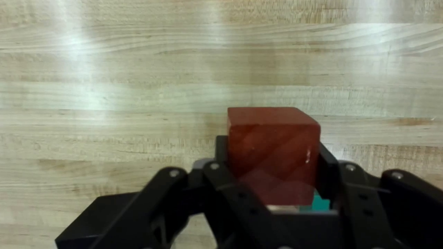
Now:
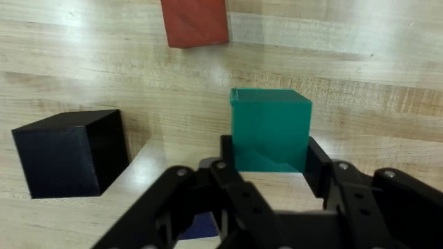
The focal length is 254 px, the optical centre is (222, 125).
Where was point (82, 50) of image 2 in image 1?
[118, 133]
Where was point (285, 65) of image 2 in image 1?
[336, 135]
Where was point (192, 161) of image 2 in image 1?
hidden
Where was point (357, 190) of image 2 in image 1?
on the gripper
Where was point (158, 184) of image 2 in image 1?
on the gripper
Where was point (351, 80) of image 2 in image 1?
[410, 145]
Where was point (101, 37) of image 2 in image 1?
[137, 119]
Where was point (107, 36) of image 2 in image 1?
[143, 118]
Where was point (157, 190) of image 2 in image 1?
on the gripper
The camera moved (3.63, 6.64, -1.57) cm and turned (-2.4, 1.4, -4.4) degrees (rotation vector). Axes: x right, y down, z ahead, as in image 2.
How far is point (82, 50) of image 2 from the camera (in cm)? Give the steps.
In image 1: (118, 133)
Lens distortion: small
Without the rotation = (118, 133) rotated by (2.4, -1.4, 4.4) degrees = (111, 114)
Disparity in y = 114 - 50 = 64 px
Pixels from centre = 114 - 125 = -11 px
Depth = (focal length × move down - pixels from centre × move ahead) / disparity = (254 × 6.64 - (-11) × (-1.57)) / 64 = (1686.56 - 17.27) / 64 = 1669.29 / 64 = 26.1 cm
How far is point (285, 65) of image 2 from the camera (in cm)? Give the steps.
In image 1: (336, 135)
Lens distortion: small
Without the rotation = (336, 135) rotated by (2.4, -1.4, 4.4) degrees = (328, 133)
Disparity in y = 133 - 65 = 68 px
Pixels from centre = 133 - 125 = 8 px
Depth = (focal length × move down - pixels from centre × move ahead) / disparity = (254 × 6.64 - 8 × (-1.57)) / 68 = (1686.56 - (-12.56)) / 68 = 1699.12 / 68 = 25.0 cm
